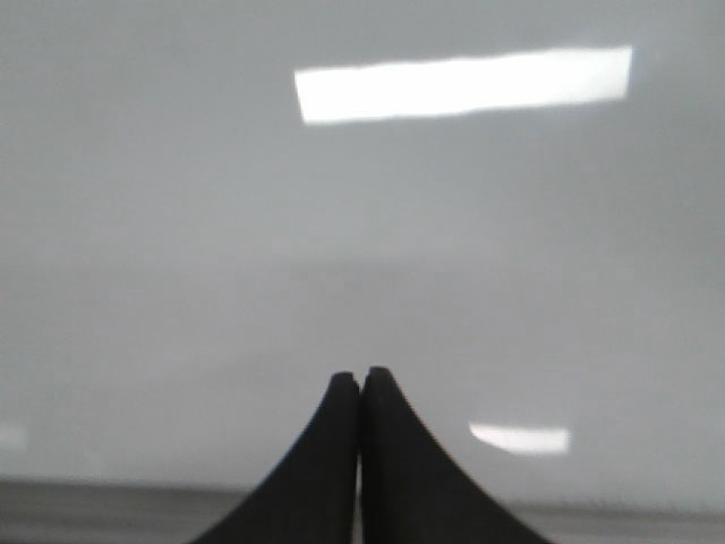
how far is it the surface at x=258, y=170 to the surface at x=495, y=397
(in millimetres) Answer in a sentence.
The estimated distance from the surface at x=495, y=397 to the surface at x=258, y=170 is 113 mm.
Judging from the image, how far is the surface at x=300, y=116 from the surface at x=500, y=312 (millimetres)? Answer in a sentence.
The distance from the surface at x=300, y=116 to the surface at x=500, y=312 is 99 mm.
What's the camera depth reading for the surface at x=258, y=170 (millimetres)? Answer in a sentence.
From the lens, the surface at x=258, y=170 is about 200 mm away.
How much distance separates the camera from the surface at x=24, y=126 (millimetres)? Answer in a sentence.
Along the camera's viewing axis, the surface at x=24, y=126 is 208 mm out.
Is the surface at x=415, y=312 less than 120 mm from the camera? Yes or no?
No.
